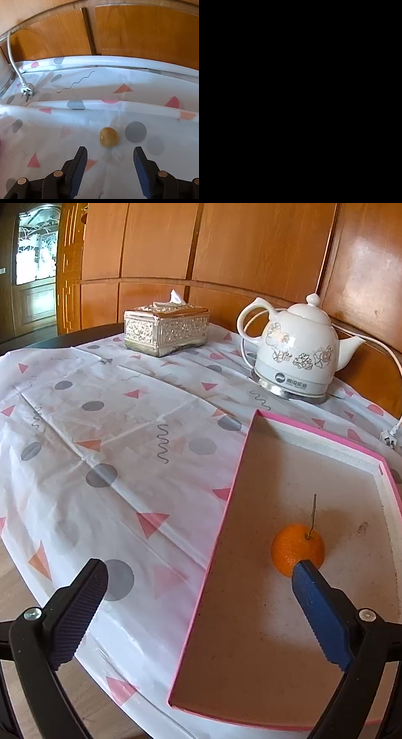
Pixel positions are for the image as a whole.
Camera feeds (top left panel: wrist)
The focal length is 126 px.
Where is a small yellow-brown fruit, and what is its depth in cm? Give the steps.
Pixel: (109, 137)
Endpoints: (109, 127), (109, 148)
Span in pixels = 148 - 127 = 21 px
Physical span ~ 2.8 cm
Depth = focal length * physical span / span in pixels = 126 * 2.8 / 21 = 16.8 cm
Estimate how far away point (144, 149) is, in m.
0.161
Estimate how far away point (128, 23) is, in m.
0.191
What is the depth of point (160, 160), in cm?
15.0
